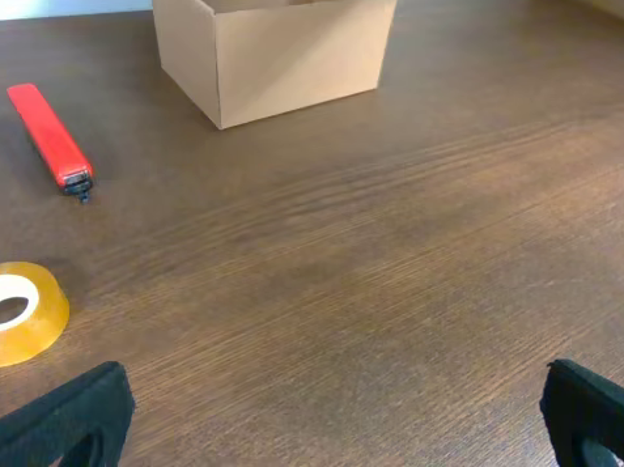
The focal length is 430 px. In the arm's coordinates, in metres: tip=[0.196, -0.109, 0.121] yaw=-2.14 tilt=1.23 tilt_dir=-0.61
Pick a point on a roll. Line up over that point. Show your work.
Roll: pixel (1, 313)
Where the gripper would land: below the image
Error right in the image ≈ -0.173 m
Error up in the image ≈ 0.088 m
Image right, in the arm's axes = (cos(yaw), sin(yaw)) = (cos(-2.14), sin(-2.14)) = (-0.539, -0.842)
Image up, in the arm's axes = (-sin(yaw), cos(yaw)) = (0.842, -0.539)
Move = error right × image right + error up × image up = -0.173 × (-0.539, -0.842) + 0.088 × (0.842, -0.539) = (0.167, 0.098) m
New position = tip + move = (0.196, -0.109) + (0.167, 0.098) = (0.363, -0.011) m
Length of the move = √(0.167² + 0.098²) = 0.194 m
Lined up before moving (within 0.02 m)? 0.194 ≥ 0.02, so no
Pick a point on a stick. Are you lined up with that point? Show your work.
Stick: pixel (50, 134)
Where the gripper would land: below the image
Error right in the image ≈ -0.191 m
Error up in the image ≈ 0.210 m
Image right, in the arm's axes = (cos(yaw), sin(yaw)) = (cos(-2.14), sin(-2.14)) = (-0.539, -0.842)
Image up, in the arm's axes = (-sin(yaw), cos(yaw)) = (0.842, -0.539)
Move = error right × image right + error up × image up = -0.191 × (-0.539, -0.842) + 0.210 × (0.842, -0.539) = (0.280, 0.048) m
New position = tip + move = (0.196, -0.109) + (0.280, 0.048) = (0.476, -0.061) m
Length of the move = √(0.280² + 0.048²) = 0.284 m
Lined up (within 0.02 m)? 0.284 ≥ 0.02, so no
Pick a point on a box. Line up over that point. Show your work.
Box: pixel (276, 55)
Where the gripper would land: below the image
Error right in the image ≈ -0.048 m
Error up in the image ≈ 0.320 m
Image right, in the arm's axes = (cos(yaw), sin(yaw)) = (cos(-2.14), sin(-2.14)) = (-0.539, -0.842)
Image up, in the arm's axes = (-sin(yaw), cos(yaw)) = (0.842, -0.539)
Move = error right × image right + error up × image up = -0.048 × (-0.539, -0.842) + 0.320 × (0.842, -0.539) = (0.295, -0.132) m
New position = tip + move = (0.196, -0.109) + (0.295, -0.132) = (0.491, -0.241) m
Length of the move = √(0.295² + (-0.132)²) = 0.323 m
Lined up before moving (within 0.02 m)? 0.323 ≥ 0.02, so no
